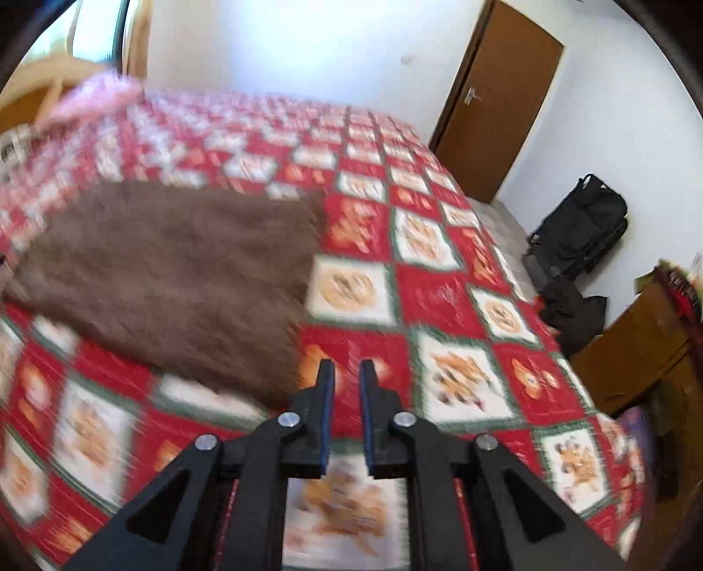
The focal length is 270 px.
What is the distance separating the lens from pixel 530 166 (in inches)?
75.75

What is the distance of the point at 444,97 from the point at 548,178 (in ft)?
4.048

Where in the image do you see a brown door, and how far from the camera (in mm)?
(497, 97), 1461 mm

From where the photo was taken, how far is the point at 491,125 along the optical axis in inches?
65.24

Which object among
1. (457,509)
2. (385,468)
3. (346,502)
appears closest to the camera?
(457,509)

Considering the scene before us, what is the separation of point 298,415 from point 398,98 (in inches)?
94.70

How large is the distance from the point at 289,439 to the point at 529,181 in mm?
2932

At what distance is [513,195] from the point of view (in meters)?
2.220

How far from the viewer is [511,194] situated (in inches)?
88.11

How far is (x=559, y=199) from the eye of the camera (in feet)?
5.618

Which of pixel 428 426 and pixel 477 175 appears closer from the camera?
pixel 428 426

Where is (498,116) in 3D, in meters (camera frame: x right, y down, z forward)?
(1.286, -1.514, 1.584)

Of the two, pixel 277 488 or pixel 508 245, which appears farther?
pixel 508 245

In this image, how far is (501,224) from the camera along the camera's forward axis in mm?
2021

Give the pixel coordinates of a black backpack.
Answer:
(580,224)

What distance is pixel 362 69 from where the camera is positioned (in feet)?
5.210

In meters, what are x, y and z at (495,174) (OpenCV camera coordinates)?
(1.380, -1.128, 1.979)

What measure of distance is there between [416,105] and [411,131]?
4.441 feet

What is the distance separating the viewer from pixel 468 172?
2029 mm
